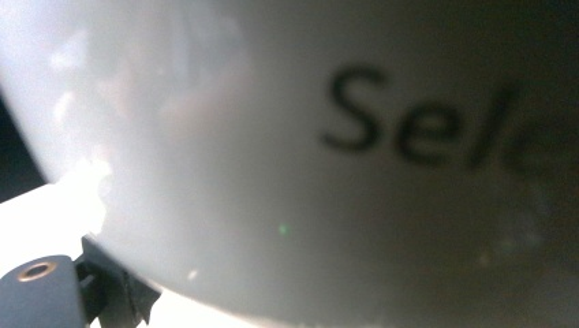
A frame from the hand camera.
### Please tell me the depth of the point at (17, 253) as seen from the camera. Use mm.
I'd estimate 315 millimeters.

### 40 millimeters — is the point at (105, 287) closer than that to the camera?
No

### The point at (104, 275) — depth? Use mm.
I'd estimate 69 millimeters.

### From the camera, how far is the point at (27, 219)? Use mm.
Roughly 365 millimeters from the viewpoint.

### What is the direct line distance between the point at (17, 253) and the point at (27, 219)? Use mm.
About 65 millimeters, straight-line.

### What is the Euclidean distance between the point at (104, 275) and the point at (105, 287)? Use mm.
Roughly 3 millimeters.

